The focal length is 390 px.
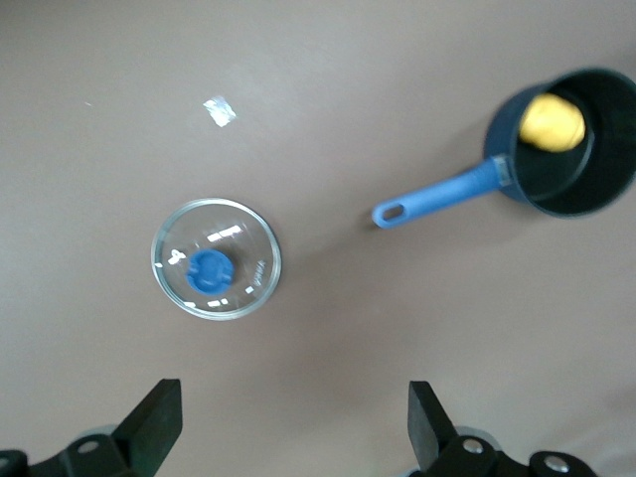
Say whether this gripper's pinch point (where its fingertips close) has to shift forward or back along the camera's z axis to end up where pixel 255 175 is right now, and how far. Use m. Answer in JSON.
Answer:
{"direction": "forward", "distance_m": 0.343}

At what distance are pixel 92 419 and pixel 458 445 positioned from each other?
0.652 metres

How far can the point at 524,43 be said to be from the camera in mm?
486

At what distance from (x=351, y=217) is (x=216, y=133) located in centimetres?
20.8

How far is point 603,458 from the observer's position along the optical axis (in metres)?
0.667

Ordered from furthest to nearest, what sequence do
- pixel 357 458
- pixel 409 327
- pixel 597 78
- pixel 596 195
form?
pixel 357 458 → pixel 409 327 → pixel 596 195 → pixel 597 78

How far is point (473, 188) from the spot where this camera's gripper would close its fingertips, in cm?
35.7

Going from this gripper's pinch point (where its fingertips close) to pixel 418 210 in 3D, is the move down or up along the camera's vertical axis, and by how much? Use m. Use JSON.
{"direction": "up", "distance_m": 0.099}

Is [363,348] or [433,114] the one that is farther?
[363,348]

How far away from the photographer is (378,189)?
0.522m

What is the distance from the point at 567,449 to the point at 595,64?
61.4 centimetres

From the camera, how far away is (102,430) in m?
0.584

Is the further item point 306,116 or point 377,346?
point 377,346

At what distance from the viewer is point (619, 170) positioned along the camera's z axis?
1.569 feet

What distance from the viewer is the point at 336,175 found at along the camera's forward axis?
1.686 feet

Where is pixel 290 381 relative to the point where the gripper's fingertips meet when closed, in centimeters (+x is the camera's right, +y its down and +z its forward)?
(-3.6, 14.9, 42.4)

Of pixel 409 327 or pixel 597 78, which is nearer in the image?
pixel 597 78

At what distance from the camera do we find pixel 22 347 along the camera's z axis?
546 millimetres

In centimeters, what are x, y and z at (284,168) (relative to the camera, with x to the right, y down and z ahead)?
(-4.8, -9.8, 50.7)

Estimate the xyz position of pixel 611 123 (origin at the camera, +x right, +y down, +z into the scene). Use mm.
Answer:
(367, -151, 483)

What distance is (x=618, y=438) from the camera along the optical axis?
0.658m

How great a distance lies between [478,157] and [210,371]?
0.492 meters

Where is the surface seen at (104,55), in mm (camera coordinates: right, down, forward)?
(-260, -226, 459)

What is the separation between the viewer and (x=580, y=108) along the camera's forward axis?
498mm

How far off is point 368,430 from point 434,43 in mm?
576

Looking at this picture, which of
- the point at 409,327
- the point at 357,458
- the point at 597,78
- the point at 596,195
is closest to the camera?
the point at 597,78

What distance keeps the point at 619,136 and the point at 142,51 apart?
59.9cm
